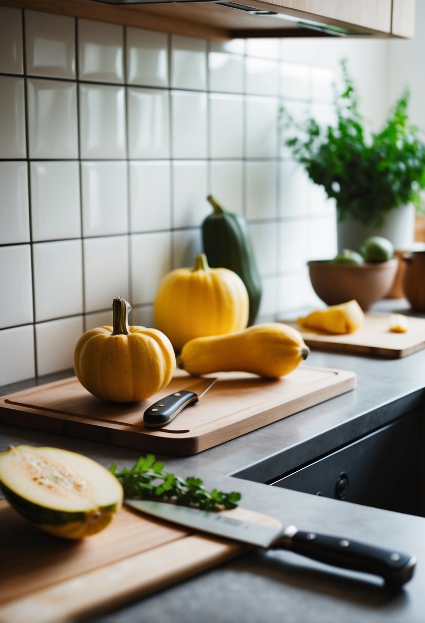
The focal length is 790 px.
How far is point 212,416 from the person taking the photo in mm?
1095

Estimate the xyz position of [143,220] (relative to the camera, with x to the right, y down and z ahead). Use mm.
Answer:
(-137, -182, 1578)

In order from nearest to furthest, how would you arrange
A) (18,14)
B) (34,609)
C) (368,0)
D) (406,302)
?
(34,609), (18,14), (368,0), (406,302)

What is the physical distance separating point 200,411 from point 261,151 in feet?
3.15

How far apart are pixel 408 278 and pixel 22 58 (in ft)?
3.58

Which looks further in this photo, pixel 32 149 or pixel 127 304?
pixel 32 149

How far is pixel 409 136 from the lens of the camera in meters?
1.97

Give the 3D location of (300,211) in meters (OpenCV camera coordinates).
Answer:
(0.23, -0.26, 2.08)

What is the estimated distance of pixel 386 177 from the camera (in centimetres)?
190

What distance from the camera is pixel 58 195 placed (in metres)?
1.39

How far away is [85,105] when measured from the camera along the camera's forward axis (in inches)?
55.9

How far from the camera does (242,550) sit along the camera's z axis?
740 mm

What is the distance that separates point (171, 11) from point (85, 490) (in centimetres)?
97

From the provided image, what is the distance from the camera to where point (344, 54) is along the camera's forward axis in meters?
2.21

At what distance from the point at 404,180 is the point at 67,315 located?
36.9 inches

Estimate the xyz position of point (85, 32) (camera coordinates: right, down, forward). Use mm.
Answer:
(-224, -493, 1402)

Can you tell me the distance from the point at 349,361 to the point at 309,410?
1.08ft

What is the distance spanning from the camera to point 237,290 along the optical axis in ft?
4.92

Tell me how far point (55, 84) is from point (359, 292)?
85 centimetres

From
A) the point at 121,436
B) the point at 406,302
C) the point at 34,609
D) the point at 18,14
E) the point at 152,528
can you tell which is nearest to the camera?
the point at 34,609

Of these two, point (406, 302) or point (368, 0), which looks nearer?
point (368, 0)

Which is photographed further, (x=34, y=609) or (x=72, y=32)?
(x=72, y=32)

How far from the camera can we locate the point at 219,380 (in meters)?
1.29
